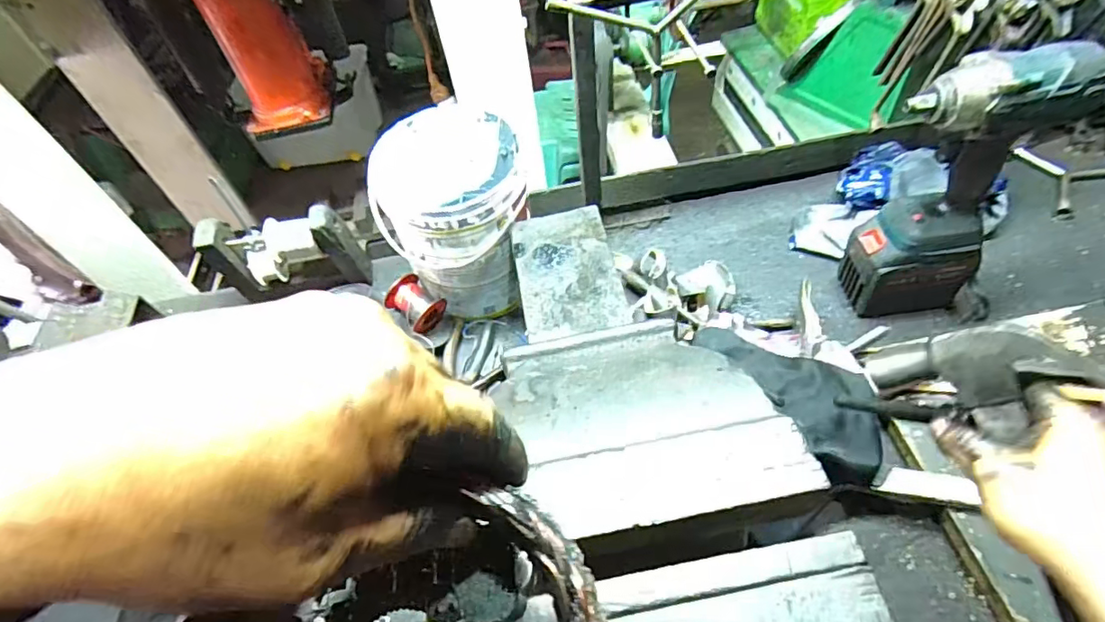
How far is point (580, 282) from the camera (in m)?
0.55
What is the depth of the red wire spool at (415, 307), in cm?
67.7
